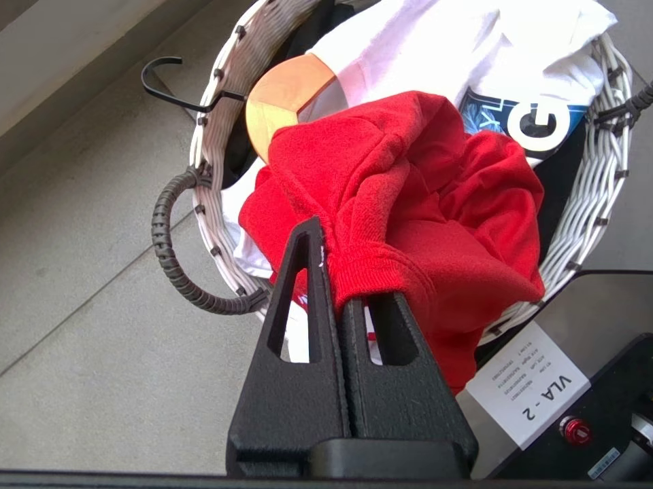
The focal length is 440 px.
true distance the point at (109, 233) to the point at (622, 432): 726 mm
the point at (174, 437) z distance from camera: 691 mm
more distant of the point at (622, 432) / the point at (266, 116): the point at (622, 432)
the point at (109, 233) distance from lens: 681 mm
